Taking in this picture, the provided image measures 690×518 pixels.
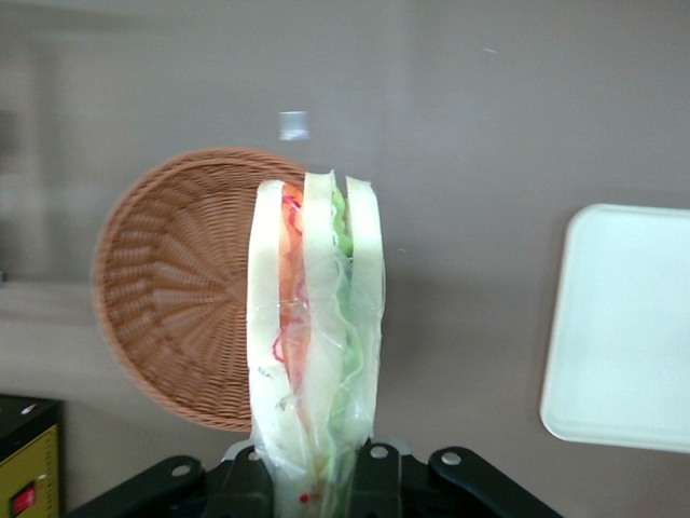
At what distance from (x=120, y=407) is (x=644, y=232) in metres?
0.630

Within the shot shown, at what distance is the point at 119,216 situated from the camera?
0.418m

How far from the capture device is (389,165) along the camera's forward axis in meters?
0.446

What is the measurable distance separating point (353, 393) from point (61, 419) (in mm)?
553

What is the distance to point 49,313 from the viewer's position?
0.496m

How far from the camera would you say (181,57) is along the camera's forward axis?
44.3 centimetres

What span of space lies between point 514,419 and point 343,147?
36.3cm

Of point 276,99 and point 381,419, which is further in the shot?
point 381,419

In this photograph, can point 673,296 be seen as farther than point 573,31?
Yes

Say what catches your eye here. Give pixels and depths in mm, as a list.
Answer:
- sandwich (315,336): 124 mm
- empty basket (173,287): 470 mm
- cream tray (626,324): 453 mm

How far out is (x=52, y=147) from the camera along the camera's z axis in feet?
1.527

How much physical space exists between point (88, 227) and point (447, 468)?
1.646ft

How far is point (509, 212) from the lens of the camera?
0.446 metres

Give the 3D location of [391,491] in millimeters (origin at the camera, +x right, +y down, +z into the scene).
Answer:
(10, 50, 92)

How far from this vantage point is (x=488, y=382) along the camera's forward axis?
47.5 centimetres

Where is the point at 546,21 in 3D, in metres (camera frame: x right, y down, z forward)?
(0.198, -0.245, 0.416)

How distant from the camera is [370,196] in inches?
6.00
